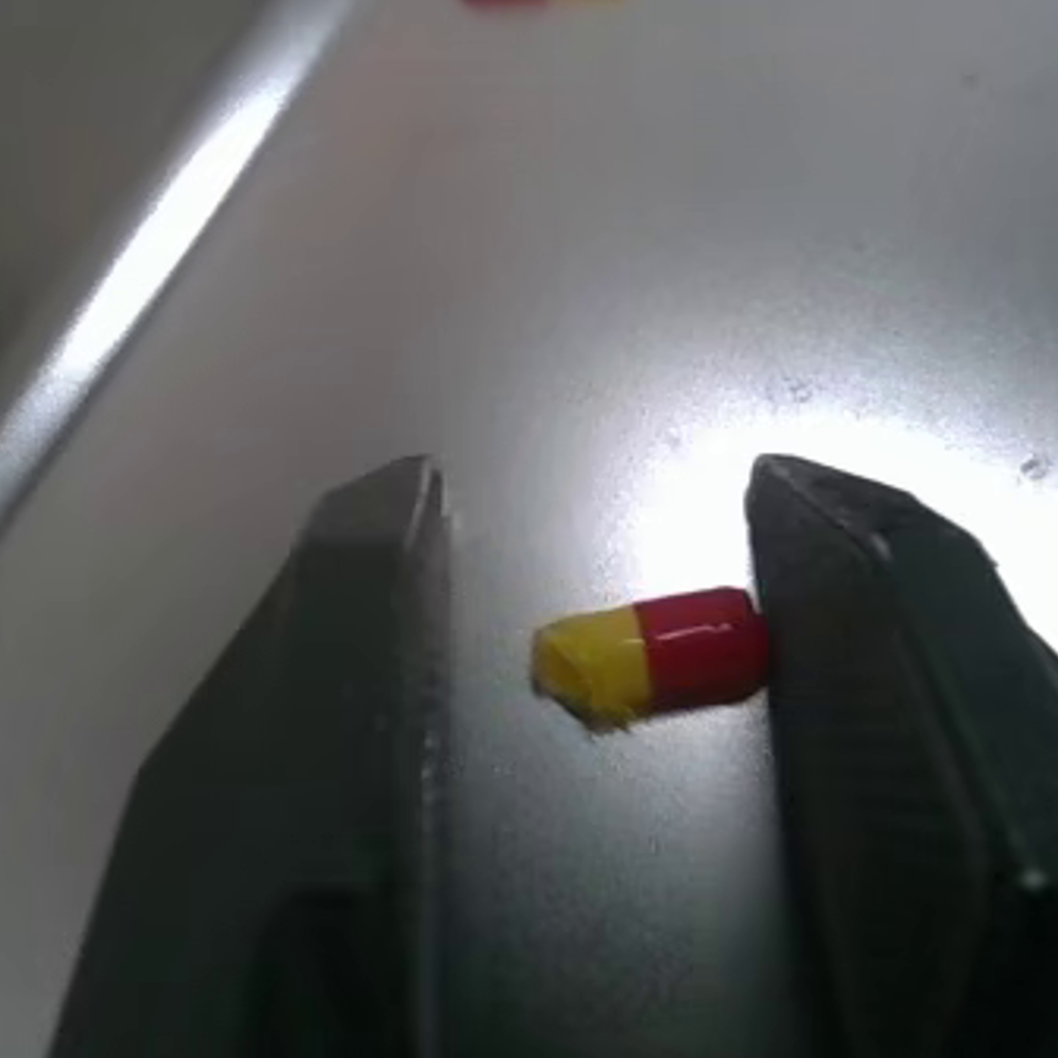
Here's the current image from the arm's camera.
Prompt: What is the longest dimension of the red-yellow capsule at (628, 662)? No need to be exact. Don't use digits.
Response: Two centimetres

